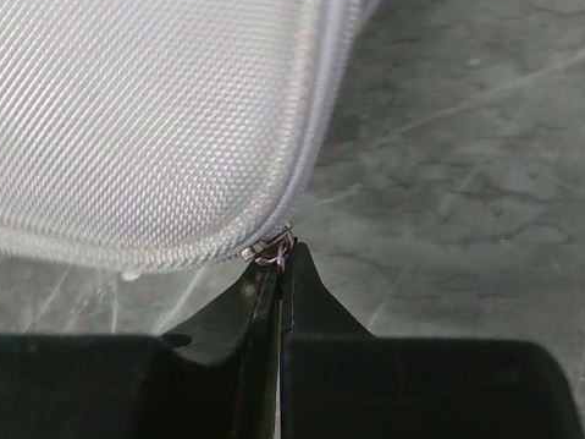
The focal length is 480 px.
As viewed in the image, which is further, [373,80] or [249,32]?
[373,80]

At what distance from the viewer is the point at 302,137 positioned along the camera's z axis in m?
0.097

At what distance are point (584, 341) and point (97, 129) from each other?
0.674 feet

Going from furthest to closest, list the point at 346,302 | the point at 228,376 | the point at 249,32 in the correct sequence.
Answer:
the point at 346,302 > the point at 249,32 > the point at 228,376

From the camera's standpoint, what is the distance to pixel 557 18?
17.7cm

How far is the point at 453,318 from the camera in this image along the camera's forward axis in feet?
0.675

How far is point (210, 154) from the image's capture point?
0.100 meters

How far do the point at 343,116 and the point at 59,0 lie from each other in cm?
11.8

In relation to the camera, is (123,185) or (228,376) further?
(123,185)

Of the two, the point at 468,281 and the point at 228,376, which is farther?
the point at 468,281

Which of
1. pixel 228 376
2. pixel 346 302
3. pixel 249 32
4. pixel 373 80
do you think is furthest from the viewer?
pixel 346 302

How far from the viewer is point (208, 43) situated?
0.096 meters

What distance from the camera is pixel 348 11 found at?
0.093 metres

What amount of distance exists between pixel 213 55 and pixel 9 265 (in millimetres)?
180

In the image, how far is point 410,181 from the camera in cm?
19.6

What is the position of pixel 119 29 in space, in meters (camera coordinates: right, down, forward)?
(-0.036, -0.039, 0.098)

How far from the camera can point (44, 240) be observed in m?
0.111

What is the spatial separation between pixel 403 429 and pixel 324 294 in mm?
71

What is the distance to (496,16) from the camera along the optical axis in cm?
17.9

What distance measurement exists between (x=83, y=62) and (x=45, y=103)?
1.2cm

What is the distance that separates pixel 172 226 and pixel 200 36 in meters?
0.040

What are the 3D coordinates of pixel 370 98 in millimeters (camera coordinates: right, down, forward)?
(32, -49, 191)

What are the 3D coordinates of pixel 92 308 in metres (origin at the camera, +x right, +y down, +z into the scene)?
(-0.092, 0.041, 0.224)
